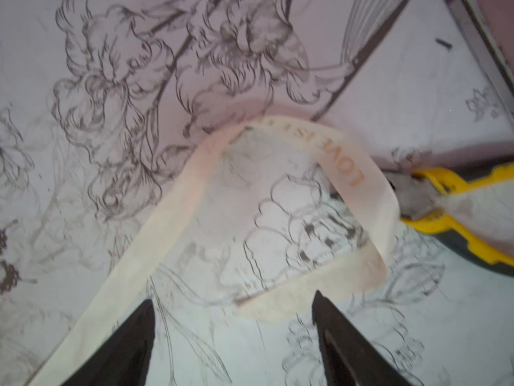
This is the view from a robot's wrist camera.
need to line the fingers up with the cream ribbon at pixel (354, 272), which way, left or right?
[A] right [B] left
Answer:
[A] right
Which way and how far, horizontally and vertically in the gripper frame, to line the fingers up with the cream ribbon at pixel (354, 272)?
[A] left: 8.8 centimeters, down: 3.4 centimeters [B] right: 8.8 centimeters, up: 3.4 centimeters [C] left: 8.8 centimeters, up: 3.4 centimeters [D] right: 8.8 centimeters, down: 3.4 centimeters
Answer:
[D] right: 8.8 centimeters, down: 3.4 centimeters
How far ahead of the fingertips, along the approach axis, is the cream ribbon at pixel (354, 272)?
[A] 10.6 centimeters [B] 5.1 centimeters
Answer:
[B] 5.1 centimeters
